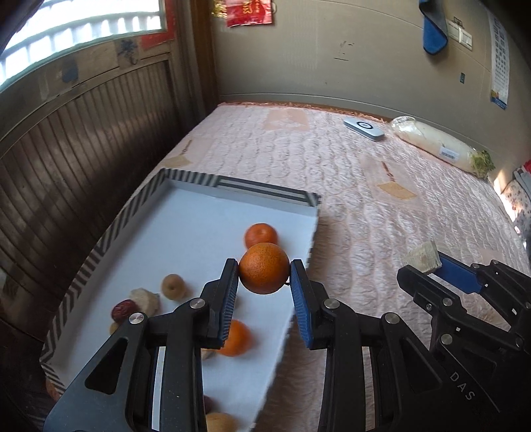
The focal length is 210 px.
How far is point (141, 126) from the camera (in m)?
0.409
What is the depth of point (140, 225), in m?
0.240
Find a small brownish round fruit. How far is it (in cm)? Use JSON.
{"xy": [264, 266], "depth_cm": 11.1}
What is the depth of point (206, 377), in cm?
12.9
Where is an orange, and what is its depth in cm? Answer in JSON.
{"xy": [261, 233], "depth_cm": 19.4}
